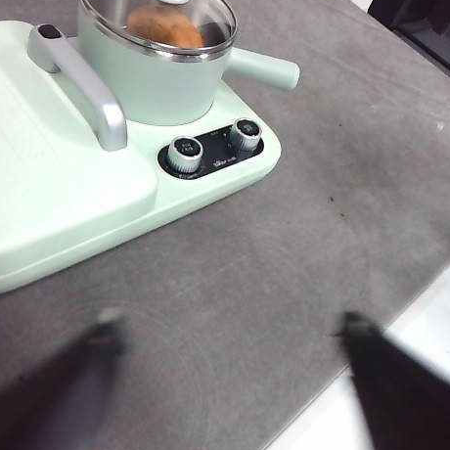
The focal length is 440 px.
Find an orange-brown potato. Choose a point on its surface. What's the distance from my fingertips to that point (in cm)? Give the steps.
Where the fingertips would meet: at (235, 327), depth ≈ 12.3 cm
Orange-brown potato: at (160, 23), depth ≈ 43.6 cm
Ahead = object depth − fingertip depth = 43.6 − 12.3 = 31.3 cm
Right of the fingertips ≈ -7.1 cm
Down from the fingertips ≈ -22.2 cm
Distance = √(ahead² + right² + down²) = √(31.3² + (-7.1)² + (-22.2)²) = 39.0 cm
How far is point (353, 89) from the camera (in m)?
0.76
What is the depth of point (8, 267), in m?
0.32
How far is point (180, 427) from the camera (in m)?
0.35
